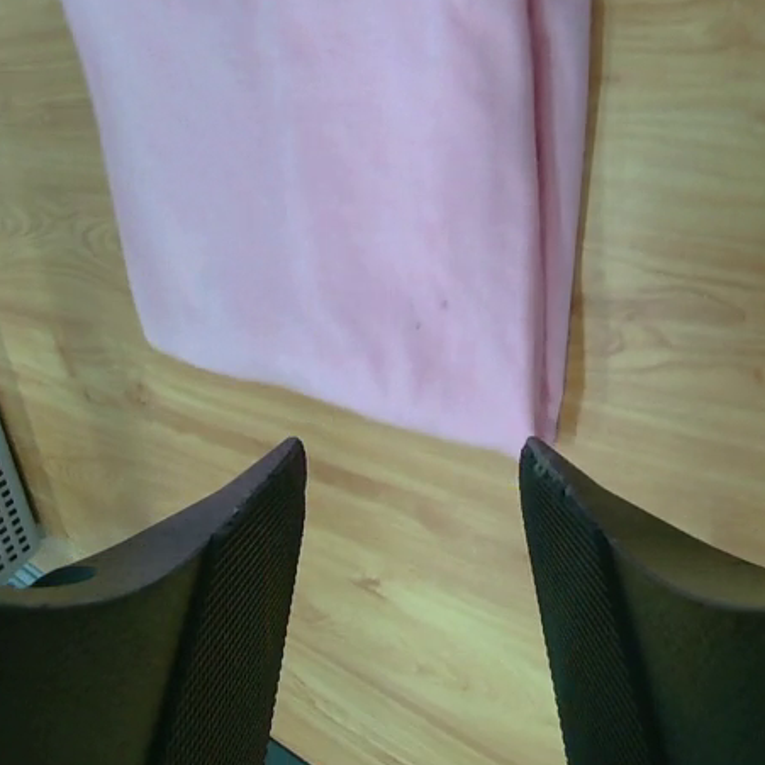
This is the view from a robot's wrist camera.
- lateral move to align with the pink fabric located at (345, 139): Left: 0.024 meters.
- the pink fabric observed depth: 0.223 meters.
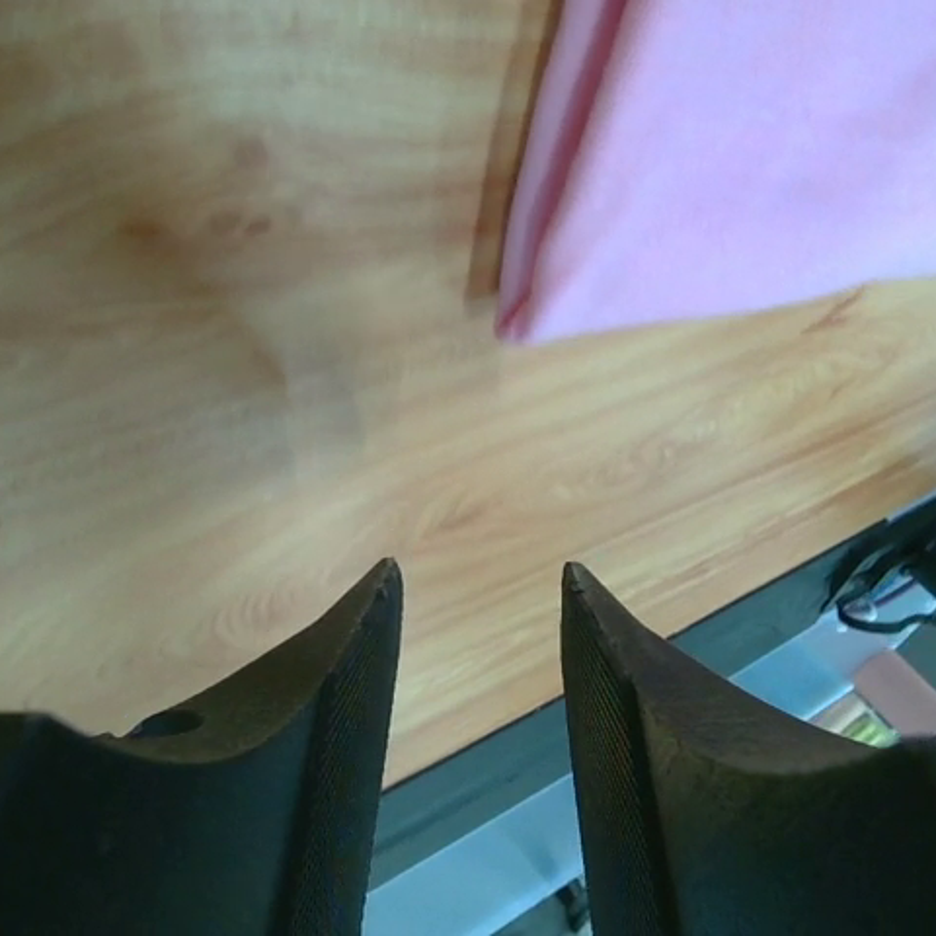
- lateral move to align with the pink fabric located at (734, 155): Right: 0.044 meters.
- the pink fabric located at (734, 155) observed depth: 0.131 meters.
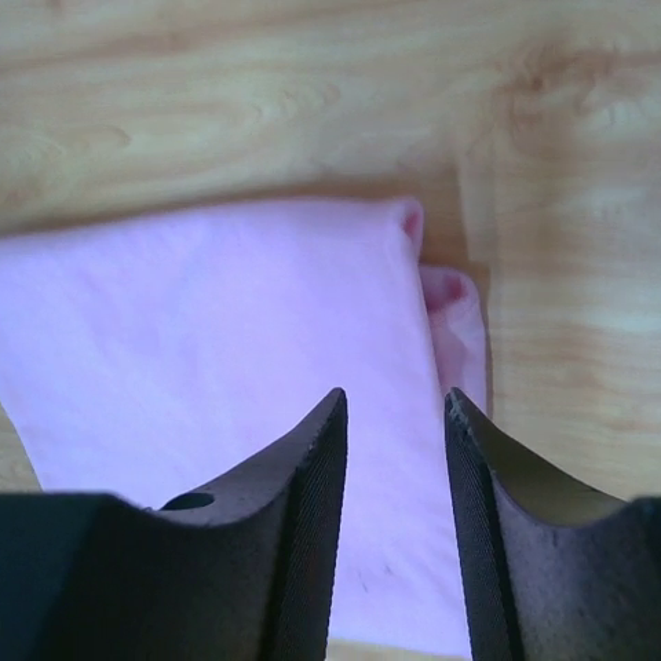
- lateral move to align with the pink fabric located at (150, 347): Left: 0.105 meters.
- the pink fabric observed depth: 0.226 meters.
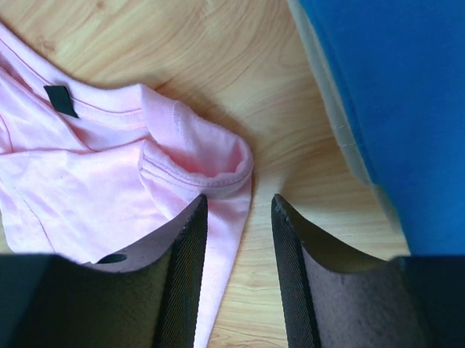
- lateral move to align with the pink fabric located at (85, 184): Left: 0.104 meters.
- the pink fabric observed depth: 0.204 meters.
